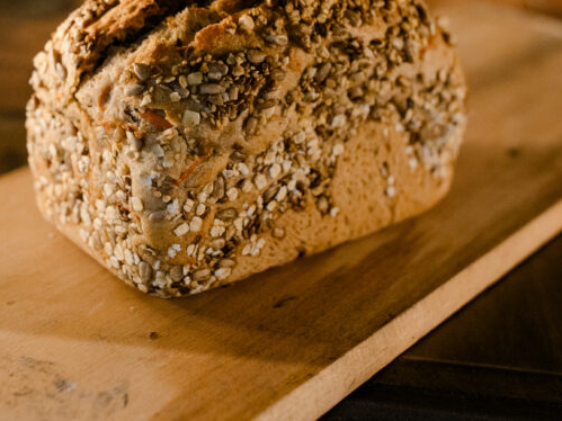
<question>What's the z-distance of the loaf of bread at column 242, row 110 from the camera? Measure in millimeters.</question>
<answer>596</answer>
